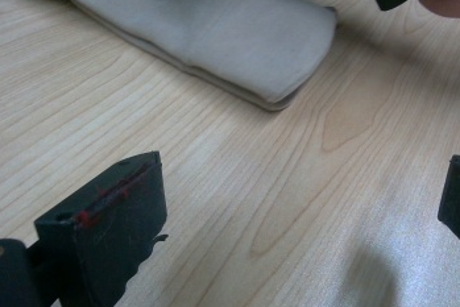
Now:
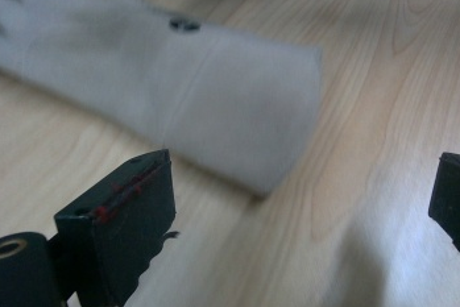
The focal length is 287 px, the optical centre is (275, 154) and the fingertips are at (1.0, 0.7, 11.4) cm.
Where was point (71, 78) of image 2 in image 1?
[122, 9]
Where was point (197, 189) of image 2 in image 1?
[216, 107]
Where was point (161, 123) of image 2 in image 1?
[192, 40]
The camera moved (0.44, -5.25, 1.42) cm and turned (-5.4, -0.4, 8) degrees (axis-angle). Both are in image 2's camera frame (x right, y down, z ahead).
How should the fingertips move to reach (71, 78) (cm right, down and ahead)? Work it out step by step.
Match in image 1: (122, 9)
Lens distortion: small
With the camera's turn undone = (122, 9) rotated by (5.4, 0.4, -8) degrees = (95, -2)
Disparity in y = -2 - 78 = -80 px
Pixels from centre = -2 - 154 = -156 px
Depth = (focal length * move down - pixels from centre * move ahead) / disparity = (287 * (-5.25) - (-156) * 1.42) / (-80) = (-1506.75 - (-221.52)) / (-80) = -1285.23 / (-80) = 16.1 cm
Right of the camera: about -11.6 cm
Down from the camera: about -4.3 cm
From the fingertips = (right, down, depth) - fingertips = (-11.6, -4.3, 16.1) - (1.0, 0.7, 11.4) = (-12.6, -5.0, 4.7) cm
If I closed now, would that point be between the fingertips? no
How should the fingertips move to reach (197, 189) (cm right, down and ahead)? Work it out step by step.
Match in image 1: (216, 107)
Lens distortion: small
With the camera's turn undone = (216, 107) rotated by (5.4, 0.4, -8) degrees = (209, 88)
Disparity in y = 88 - 189 = -101 px
Pixels from centre = 88 - 154 = -66 px
Depth = (focal length * move down - pixels from centre * move ahead) / disparity = (287 * (-5.25) - (-66) * 1.42) / (-101) = (-1506.75 - (-93.72)) / (-101) = -1413.03 / (-101) = 14.0 cm
Right of the camera = (x - centre x) * depth / focal length = (197 - 275) * 14.0 / 287 = -3.8 cm
Down from the camera = (y - centre y) * depth / focal length = (189 - 154) * 14.0 / 287 = 1.7 cm
From the fingertips = (right, down, depth) - fingertips = (-3.8, 1.7, 14.0) - (1.0, 0.7, 11.4) = (-4.8, 1.0, 2.6) cm
If I closed now, would that point be between the fingertips? no
